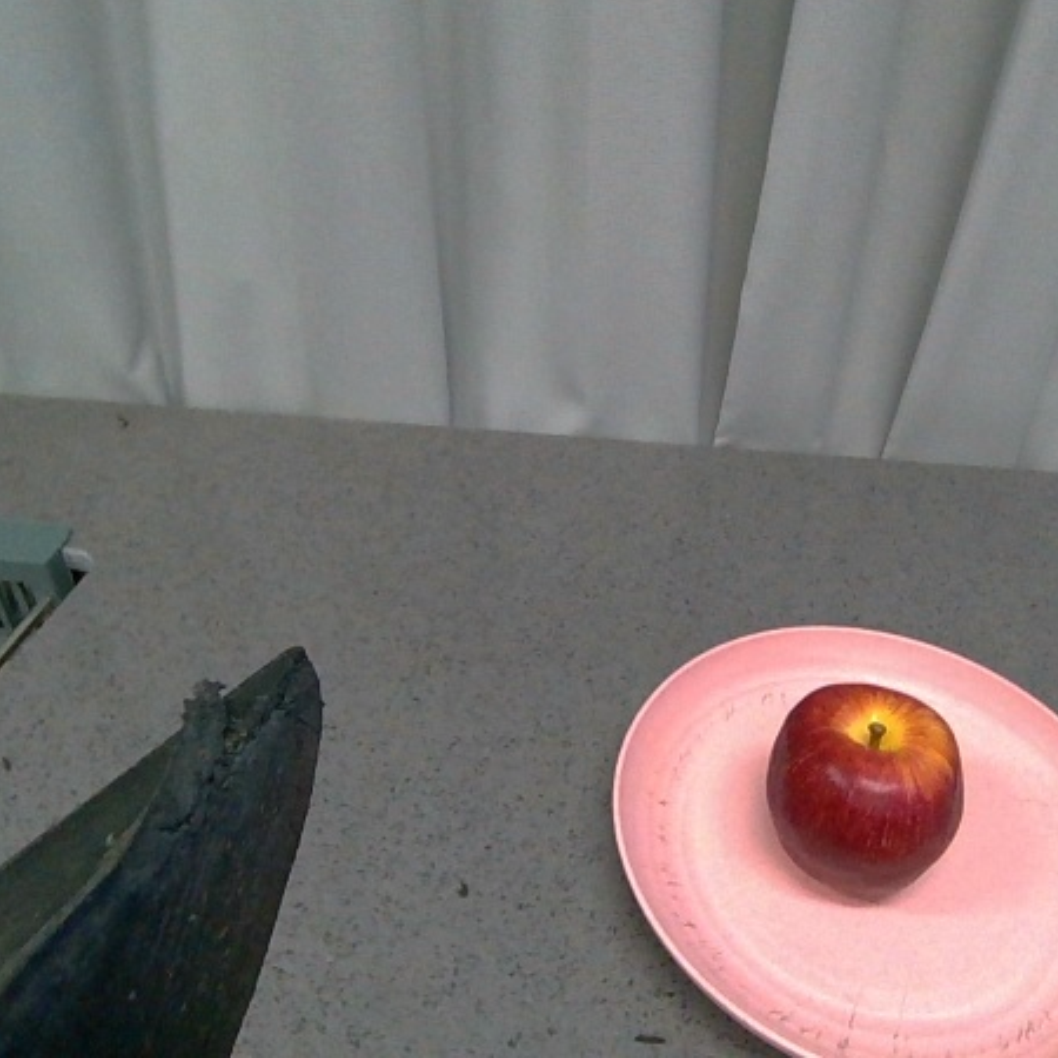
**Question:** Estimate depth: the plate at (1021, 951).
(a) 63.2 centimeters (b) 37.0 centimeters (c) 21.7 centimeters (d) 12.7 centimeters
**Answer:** b

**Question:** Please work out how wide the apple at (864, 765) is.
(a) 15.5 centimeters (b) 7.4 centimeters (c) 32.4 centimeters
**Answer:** b

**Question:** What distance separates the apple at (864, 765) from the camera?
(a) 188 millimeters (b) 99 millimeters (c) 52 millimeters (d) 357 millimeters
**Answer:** d

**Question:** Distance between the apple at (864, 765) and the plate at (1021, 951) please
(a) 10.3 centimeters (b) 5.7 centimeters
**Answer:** a

